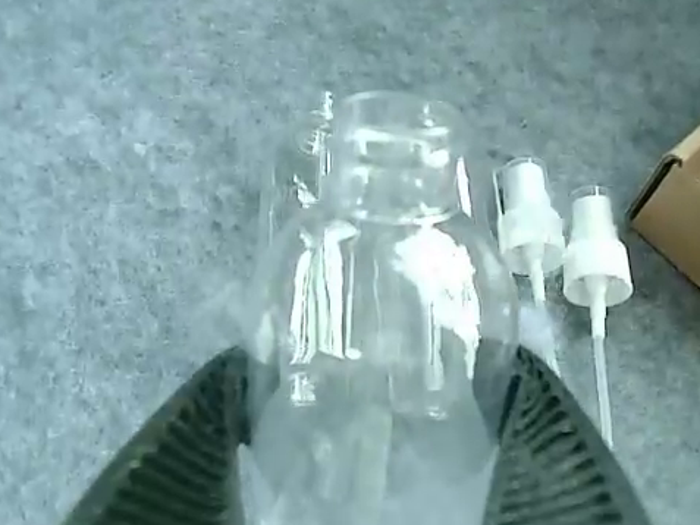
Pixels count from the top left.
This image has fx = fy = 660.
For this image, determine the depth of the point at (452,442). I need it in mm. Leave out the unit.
130
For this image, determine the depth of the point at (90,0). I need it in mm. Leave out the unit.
301
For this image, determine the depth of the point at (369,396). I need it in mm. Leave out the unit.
124
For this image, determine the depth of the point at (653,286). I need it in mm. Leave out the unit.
237
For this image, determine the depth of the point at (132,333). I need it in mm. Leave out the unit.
229
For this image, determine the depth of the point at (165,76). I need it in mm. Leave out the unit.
281
